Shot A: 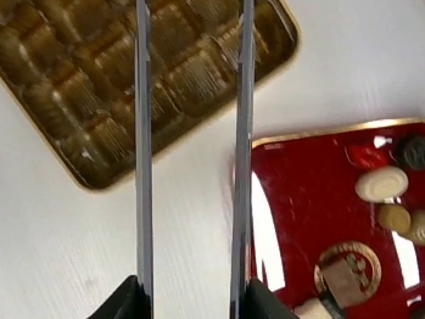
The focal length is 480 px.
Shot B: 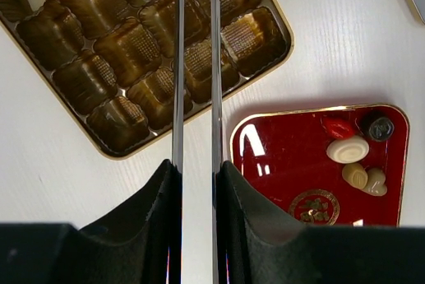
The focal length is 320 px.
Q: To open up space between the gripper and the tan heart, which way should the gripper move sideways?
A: Left
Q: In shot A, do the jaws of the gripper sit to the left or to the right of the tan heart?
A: Left
